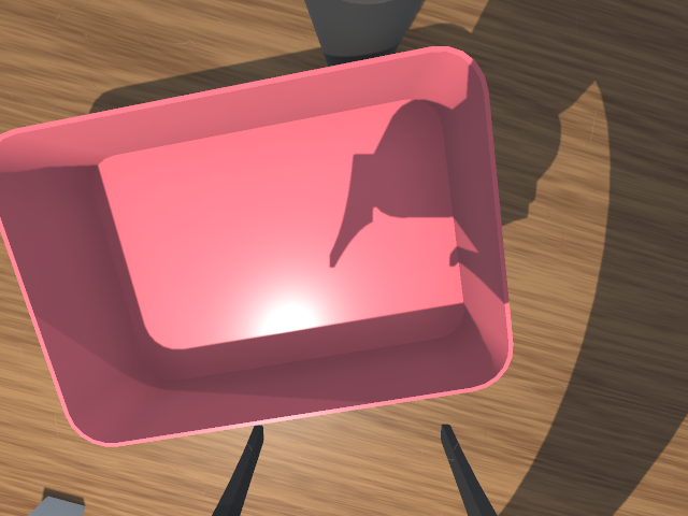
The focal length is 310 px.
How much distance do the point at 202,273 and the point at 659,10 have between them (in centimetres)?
36.6

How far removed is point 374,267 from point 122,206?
7.57 inches

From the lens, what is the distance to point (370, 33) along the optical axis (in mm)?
140

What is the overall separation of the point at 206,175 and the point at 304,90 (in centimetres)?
10.2

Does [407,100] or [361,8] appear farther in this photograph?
[407,100]

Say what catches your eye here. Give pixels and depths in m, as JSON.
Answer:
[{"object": "bin", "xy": [264, 248], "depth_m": 0.236}]

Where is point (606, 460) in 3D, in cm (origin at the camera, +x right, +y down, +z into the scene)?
(22.2, 17.1, 26.6)

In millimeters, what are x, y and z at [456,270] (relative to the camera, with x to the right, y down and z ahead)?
(85, 9, 237)

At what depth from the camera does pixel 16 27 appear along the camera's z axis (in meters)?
0.216

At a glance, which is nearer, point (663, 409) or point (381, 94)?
point (381, 94)

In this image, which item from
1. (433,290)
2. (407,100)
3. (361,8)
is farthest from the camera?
(433,290)

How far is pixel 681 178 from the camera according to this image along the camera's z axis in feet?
0.748

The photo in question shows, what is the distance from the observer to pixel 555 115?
0.728 feet

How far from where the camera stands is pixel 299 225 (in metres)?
0.233

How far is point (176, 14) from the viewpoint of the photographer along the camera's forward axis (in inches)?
8.42

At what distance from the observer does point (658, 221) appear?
0.765 ft

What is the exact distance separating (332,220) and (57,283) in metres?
0.176

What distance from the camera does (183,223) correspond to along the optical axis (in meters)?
0.234
